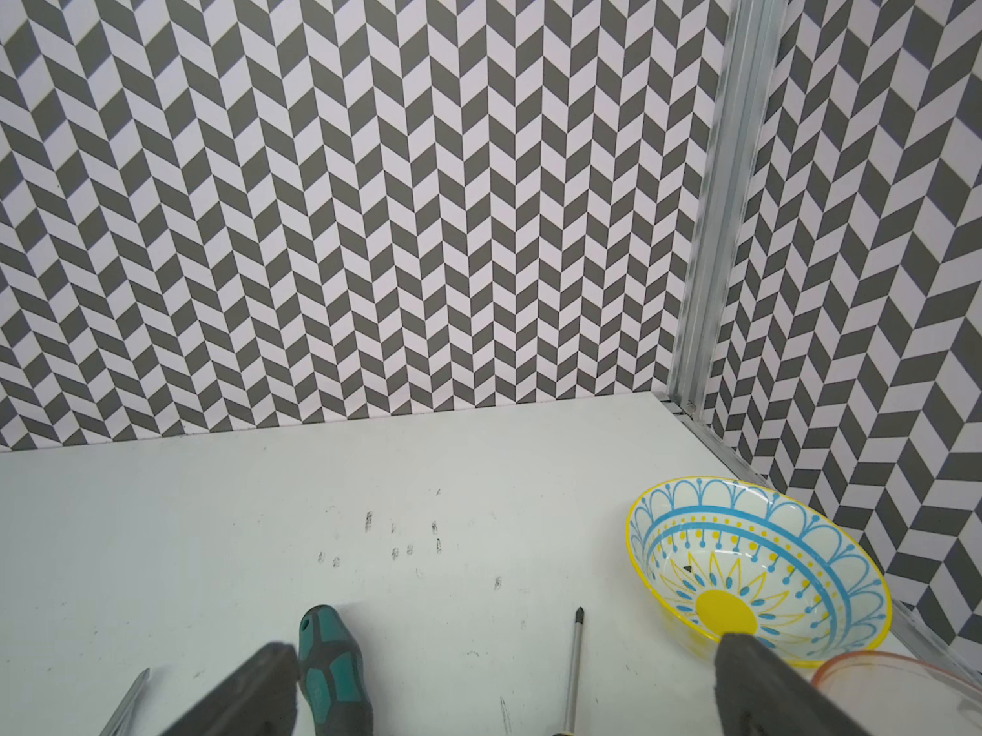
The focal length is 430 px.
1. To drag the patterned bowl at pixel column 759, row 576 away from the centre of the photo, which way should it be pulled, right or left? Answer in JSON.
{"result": "right"}
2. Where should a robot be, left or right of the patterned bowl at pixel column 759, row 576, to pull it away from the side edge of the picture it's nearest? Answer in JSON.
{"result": "left"}
